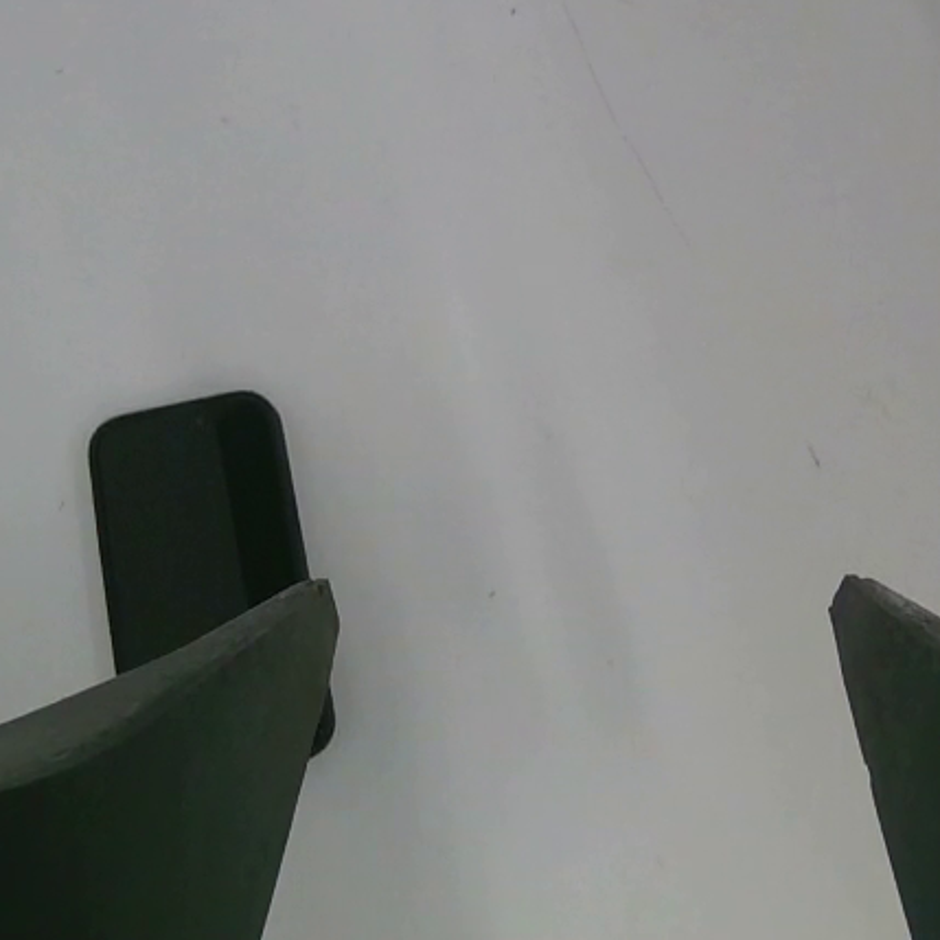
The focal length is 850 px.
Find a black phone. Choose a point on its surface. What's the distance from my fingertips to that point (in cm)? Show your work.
Where the fingertips would meet: at (587, 595), depth ≈ 14.9 cm
Black phone: at (189, 478), depth ≈ 33.5 cm
Ahead = object depth - fingertip depth = 33.5 - 14.9 = 18.6 cm
Right of the fingertips ≈ -16.1 cm
Down from the fingertips ≈ -2.4 cm
Distance = √(ahead² + right² + down²) = √(18.6² + (-16.1)² + (-2.4)²) = 24.7 cm
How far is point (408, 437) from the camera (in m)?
0.357
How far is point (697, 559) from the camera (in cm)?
35.7
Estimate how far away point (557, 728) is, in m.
0.336
